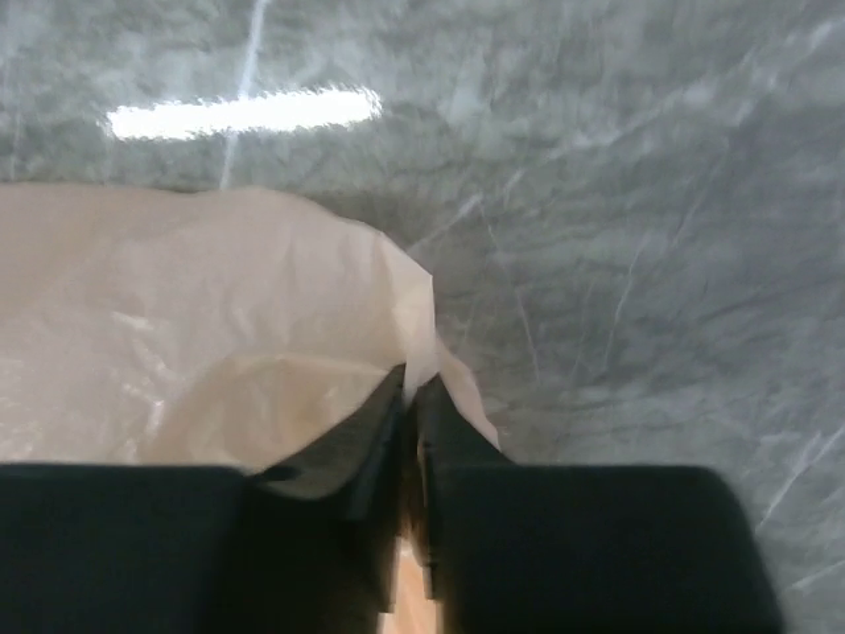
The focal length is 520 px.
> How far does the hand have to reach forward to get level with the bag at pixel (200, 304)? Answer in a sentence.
Ignoring sideways offset, the bag at pixel (200, 304) is ahead of the fingertips along the tool axis by 1.6 inches.
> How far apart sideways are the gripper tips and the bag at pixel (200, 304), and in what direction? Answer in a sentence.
Taken left-right from the claw, the bag at pixel (200, 304) is located 3.1 inches left.
